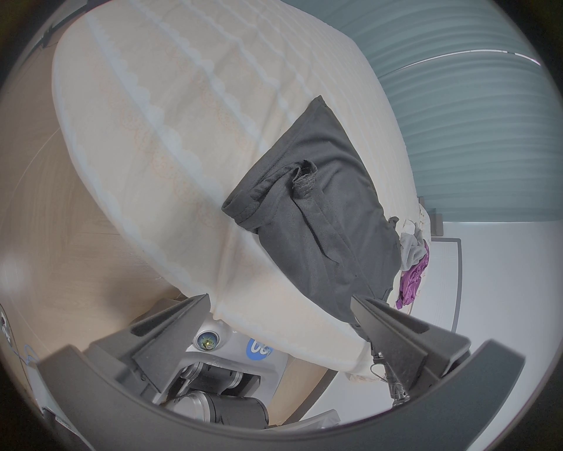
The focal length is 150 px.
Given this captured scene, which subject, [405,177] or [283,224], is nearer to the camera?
[283,224]

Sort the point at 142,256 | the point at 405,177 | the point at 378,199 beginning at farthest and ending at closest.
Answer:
the point at 405,177 → the point at 378,199 → the point at 142,256

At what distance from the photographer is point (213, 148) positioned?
12.4 cm

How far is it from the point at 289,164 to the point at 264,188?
0.048 metres

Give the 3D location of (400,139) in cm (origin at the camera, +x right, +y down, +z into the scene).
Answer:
(79.8, -57.3, 76.9)

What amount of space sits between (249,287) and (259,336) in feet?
0.269

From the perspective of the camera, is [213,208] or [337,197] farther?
[337,197]

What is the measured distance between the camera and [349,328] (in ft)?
0.941

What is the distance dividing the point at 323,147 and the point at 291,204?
0.115 metres

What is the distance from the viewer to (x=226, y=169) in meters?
0.133

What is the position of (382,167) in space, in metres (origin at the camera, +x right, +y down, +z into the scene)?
(0.326, -0.185, 0.413)

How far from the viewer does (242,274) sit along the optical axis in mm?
146

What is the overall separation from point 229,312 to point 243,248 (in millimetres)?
71

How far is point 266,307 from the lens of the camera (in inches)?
6.42

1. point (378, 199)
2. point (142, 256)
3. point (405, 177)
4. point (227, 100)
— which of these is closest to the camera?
point (142, 256)

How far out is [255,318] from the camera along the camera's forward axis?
156mm

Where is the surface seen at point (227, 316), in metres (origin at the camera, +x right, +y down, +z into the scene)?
(-0.057, 0.096, 0.142)

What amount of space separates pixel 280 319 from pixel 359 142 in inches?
15.46

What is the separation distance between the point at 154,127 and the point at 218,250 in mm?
123

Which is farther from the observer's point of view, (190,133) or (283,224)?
(283,224)

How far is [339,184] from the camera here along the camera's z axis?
0.236 m

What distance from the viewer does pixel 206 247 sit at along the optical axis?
12.6 centimetres

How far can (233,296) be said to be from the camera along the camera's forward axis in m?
0.141
